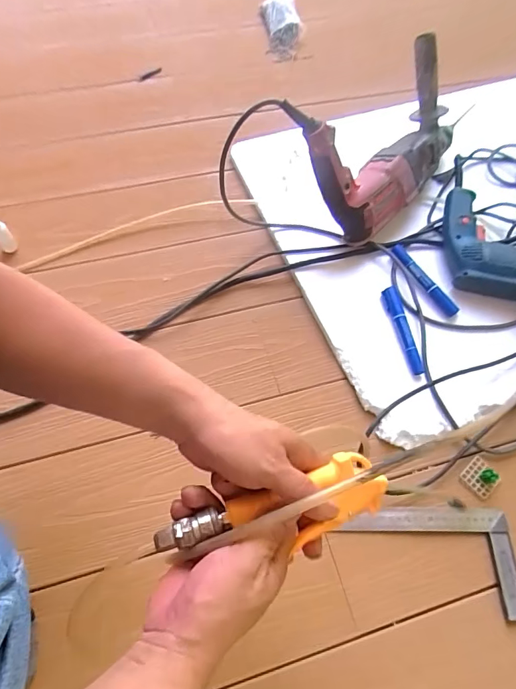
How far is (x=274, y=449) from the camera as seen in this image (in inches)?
12.85

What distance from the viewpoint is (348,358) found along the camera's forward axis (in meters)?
0.663

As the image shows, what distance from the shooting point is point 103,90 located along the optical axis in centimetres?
93.2

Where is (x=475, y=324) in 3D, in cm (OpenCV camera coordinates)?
(35.1, -3.2, 70.6)

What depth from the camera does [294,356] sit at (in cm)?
67.6

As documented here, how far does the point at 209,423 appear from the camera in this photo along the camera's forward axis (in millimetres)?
326

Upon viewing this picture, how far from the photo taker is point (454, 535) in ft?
1.860

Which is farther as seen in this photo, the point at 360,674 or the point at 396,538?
the point at 396,538

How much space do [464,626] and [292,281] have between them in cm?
52.8

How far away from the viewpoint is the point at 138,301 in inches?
27.59

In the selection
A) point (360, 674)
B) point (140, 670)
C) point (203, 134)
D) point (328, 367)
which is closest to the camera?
point (140, 670)

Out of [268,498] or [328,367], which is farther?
[328,367]

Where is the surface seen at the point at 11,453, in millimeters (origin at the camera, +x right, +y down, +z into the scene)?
(-329, 145, 583)

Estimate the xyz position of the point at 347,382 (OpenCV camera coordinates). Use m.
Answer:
(0.135, 0.058, 0.660)

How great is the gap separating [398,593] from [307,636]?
123 millimetres

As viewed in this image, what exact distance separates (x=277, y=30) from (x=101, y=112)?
20.42 inches

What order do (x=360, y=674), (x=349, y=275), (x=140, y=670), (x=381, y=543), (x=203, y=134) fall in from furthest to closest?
(x=203, y=134) → (x=349, y=275) → (x=381, y=543) → (x=360, y=674) → (x=140, y=670)

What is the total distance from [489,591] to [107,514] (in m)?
0.489

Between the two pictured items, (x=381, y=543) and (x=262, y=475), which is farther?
(x=381, y=543)

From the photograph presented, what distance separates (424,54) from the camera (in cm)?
75.0

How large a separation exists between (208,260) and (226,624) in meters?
0.578

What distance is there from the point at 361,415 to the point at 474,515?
19.1 centimetres

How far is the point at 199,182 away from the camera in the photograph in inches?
32.87
